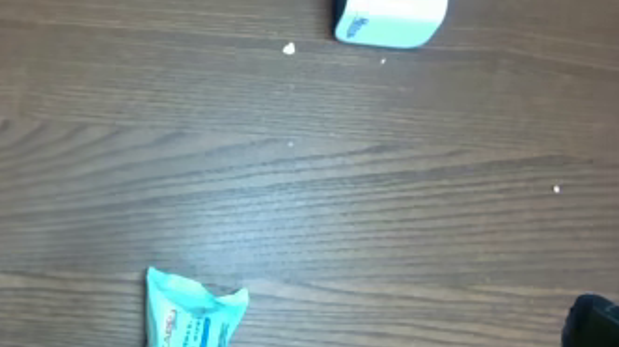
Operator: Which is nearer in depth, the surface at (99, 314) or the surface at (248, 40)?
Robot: It looks like the surface at (99, 314) is nearer.
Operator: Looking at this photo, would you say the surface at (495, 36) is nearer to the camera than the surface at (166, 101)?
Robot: no
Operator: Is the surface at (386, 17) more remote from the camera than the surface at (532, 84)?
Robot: no
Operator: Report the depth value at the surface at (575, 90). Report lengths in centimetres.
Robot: I'd estimate 61.7 centimeters.
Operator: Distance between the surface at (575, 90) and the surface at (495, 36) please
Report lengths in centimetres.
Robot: Around 9.4 centimeters.
